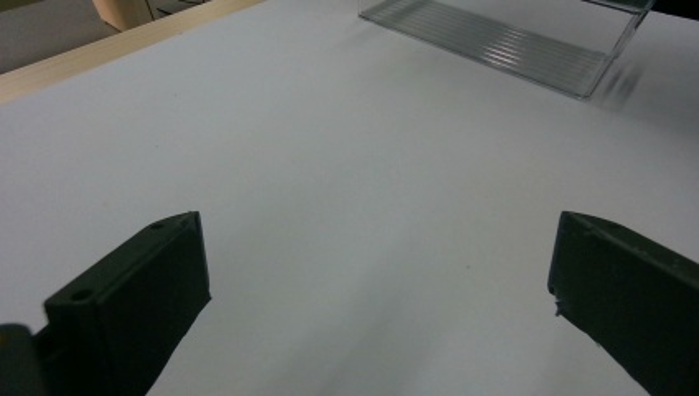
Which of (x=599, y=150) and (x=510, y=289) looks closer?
(x=510, y=289)

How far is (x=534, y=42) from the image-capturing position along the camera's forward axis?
1.225ft

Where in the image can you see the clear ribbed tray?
(511, 42)

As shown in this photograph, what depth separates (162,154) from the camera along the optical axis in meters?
0.250

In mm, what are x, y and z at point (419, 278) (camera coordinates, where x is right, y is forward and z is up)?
(39, 194, -44)

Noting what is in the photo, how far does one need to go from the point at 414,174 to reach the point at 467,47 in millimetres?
194

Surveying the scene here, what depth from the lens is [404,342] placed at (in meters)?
0.171

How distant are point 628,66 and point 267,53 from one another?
0.354m

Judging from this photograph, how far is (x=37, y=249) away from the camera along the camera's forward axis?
0.647ft

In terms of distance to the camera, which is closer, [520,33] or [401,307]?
[401,307]

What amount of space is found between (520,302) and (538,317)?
0.035 feet

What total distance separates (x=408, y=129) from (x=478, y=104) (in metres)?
0.073

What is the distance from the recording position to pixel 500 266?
0.200 meters

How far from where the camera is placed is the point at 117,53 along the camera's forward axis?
0.374 meters

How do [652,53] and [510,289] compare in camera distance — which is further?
[652,53]

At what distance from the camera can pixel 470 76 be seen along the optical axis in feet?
1.079

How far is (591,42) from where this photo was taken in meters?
0.377

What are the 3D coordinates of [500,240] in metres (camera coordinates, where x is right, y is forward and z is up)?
(0.091, 0.212, -0.025)
